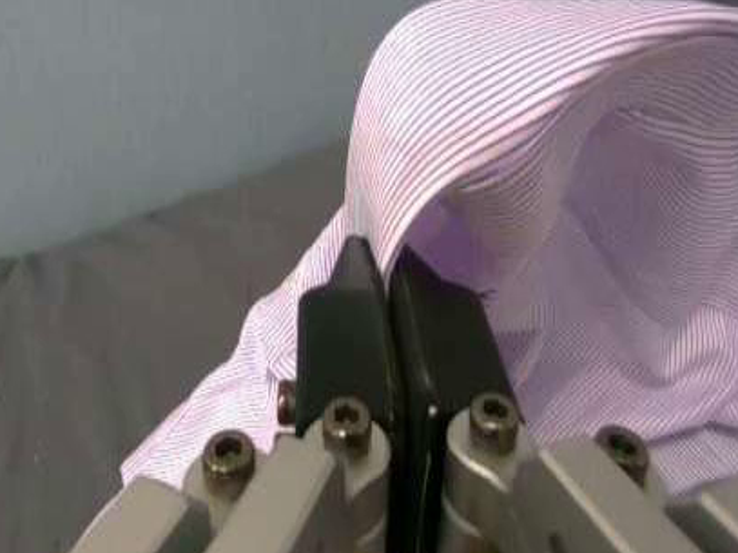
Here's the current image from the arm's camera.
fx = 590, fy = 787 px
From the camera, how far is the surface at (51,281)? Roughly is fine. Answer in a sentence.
I'd say 52 centimetres.

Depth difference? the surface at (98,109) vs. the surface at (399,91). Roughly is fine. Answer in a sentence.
It's 38 centimetres farther away.

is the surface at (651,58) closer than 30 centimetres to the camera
yes

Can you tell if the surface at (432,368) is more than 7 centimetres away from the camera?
yes

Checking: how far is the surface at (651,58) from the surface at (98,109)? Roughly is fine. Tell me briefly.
approx 50 centimetres

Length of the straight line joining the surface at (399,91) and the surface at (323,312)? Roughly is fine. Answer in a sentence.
My estimate is 5 centimetres.

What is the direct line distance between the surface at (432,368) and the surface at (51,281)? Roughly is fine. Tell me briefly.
approx 51 centimetres

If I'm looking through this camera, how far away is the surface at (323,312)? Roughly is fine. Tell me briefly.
12 centimetres from the camera.

